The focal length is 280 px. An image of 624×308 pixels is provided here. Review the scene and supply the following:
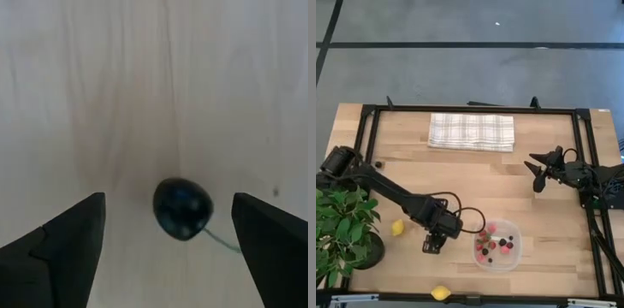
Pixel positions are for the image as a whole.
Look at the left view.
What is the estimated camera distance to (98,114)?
109 millimetres

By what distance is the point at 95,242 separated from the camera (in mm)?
89

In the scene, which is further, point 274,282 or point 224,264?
point 224,264

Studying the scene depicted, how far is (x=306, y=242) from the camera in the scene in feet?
0.22

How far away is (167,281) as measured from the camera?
0.12 m

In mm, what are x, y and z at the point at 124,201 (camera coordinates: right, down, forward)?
(-13, 20, 116)

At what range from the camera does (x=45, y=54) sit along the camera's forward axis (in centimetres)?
10.2

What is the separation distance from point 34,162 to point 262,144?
9.5 centimetres

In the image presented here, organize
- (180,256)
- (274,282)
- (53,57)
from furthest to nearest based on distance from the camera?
(180,256), (53,57), (274,282)

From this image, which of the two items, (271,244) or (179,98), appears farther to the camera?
(179,98)

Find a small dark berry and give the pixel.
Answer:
(183, 208)

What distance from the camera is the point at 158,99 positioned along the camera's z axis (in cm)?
11.1

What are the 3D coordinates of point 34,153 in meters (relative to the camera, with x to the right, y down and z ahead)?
(-0.048, 0.000, 0.108)

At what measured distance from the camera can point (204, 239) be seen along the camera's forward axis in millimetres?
124

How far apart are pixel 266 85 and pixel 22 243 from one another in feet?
0.35

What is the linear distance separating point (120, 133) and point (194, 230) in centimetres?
4.9

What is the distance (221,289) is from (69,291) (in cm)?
8.7

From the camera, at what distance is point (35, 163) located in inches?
4.28
